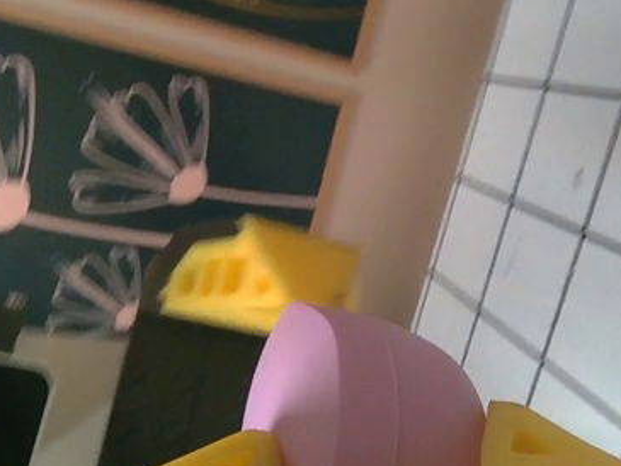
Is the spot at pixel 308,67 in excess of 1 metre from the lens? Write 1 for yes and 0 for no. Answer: 0
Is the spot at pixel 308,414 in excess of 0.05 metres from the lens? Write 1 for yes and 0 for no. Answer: 1
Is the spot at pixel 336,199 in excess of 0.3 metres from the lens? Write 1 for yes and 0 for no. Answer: 1
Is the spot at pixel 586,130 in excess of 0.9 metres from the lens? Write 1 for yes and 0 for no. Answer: 0
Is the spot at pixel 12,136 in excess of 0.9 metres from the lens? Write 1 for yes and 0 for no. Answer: 0
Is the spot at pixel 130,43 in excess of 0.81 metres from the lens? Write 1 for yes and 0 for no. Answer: 0
